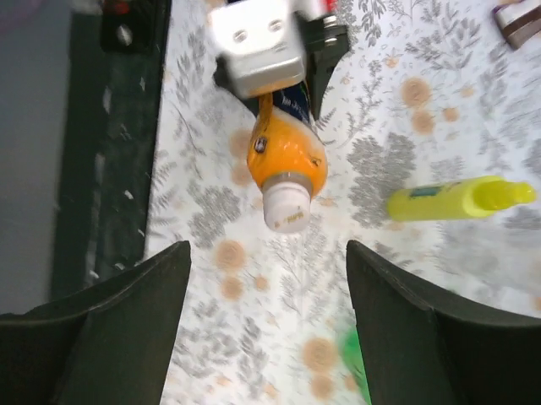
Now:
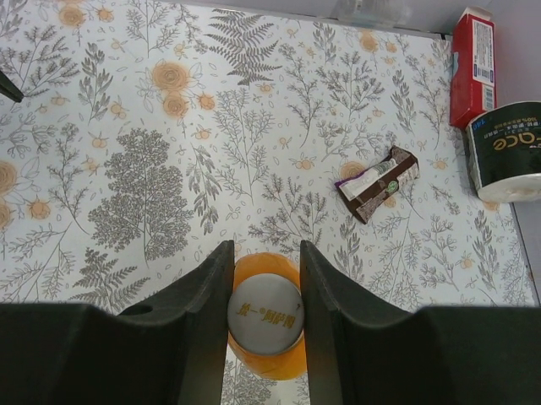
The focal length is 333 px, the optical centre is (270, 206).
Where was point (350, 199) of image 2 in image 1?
[507, 24]
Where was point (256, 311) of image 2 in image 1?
moved
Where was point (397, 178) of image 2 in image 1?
out of view
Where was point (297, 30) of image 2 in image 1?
out of view
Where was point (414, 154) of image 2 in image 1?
out of view
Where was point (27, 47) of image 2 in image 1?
out of view
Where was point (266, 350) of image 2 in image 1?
moved
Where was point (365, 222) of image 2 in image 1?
[517, 48]
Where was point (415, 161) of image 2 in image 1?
out of view
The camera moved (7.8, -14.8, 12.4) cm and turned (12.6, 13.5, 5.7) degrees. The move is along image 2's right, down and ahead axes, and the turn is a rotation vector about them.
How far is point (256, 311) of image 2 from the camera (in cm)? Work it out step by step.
In image 1: it moved, so can't triangulate
Depth ≈ 11.9 cm
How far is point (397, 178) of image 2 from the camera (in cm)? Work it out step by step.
In image 1: out of view, so can't triangulate
Depth ≈ 41.9 cm
